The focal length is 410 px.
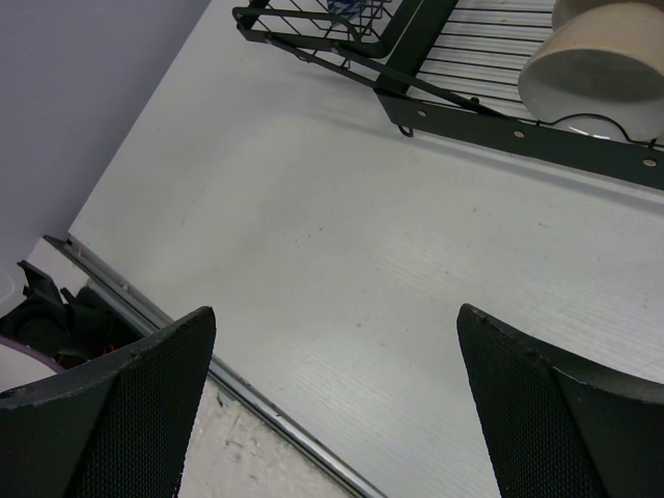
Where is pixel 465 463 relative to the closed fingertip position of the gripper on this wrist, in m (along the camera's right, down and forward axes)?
(0.102, 0.150, 0.177)

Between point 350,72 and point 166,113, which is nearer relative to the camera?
point 350,72

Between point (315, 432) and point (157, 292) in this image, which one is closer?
point (315, 432)

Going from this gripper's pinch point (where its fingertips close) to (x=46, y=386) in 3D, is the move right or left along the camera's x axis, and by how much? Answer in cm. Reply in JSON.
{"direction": "left", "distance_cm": 5.5}

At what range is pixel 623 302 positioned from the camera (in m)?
0.313

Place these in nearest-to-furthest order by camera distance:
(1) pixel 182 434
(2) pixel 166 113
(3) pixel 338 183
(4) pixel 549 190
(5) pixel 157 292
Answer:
(1) pixel 182 434, (4) pixel 549 190, (3) pixel 338 183, (5) pixel 157 292, (2) pixel 166 113

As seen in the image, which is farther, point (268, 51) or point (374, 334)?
point (268, 51)

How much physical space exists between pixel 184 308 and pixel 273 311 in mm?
140

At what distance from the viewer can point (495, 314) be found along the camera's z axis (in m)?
0.352

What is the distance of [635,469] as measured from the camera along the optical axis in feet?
0.202

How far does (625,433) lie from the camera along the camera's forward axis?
62 millimetres

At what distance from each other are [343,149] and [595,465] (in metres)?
0.448

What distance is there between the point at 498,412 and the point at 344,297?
1.034ft

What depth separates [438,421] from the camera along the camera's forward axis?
1.132ft

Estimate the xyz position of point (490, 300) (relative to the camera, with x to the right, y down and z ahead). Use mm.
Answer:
(132, 39, 358)

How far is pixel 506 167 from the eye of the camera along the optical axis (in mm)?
389

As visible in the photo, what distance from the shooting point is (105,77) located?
0.702m

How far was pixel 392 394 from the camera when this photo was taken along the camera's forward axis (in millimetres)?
370

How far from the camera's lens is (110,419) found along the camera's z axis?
79 mm

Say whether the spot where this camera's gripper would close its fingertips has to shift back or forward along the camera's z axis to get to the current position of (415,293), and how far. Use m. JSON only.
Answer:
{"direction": "forward", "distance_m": 0.241}

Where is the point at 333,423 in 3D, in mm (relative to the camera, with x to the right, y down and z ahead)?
(-6, 159, 385)

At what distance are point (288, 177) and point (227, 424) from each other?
0.294 m

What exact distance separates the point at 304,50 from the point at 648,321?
1.347 feet

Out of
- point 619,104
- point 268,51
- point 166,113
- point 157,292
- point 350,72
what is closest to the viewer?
point 619,104

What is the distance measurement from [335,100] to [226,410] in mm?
391

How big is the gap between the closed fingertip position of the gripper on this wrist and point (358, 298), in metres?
0.269

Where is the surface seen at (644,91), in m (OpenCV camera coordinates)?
(0.213, -0.115, 0.282)
